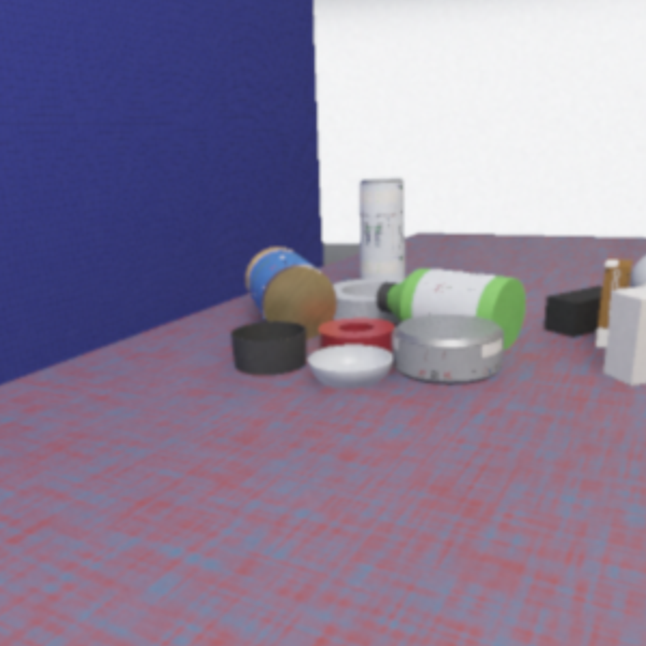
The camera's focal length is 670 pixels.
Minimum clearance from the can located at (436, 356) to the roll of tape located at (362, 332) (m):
0.020
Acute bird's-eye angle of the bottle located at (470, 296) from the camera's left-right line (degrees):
42
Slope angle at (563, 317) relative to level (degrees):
90
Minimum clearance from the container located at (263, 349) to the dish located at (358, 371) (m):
0.016
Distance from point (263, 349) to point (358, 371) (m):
0.086
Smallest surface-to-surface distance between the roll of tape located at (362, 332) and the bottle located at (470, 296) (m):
0.013
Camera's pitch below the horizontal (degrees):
15
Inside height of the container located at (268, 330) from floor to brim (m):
0.022
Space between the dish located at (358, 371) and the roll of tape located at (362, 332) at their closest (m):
0.018
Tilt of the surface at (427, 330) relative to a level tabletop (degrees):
2
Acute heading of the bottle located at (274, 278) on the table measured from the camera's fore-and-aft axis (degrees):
13
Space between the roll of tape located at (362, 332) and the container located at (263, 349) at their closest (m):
0.019
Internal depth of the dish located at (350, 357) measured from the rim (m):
0.013
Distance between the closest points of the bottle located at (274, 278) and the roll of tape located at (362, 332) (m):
0.008
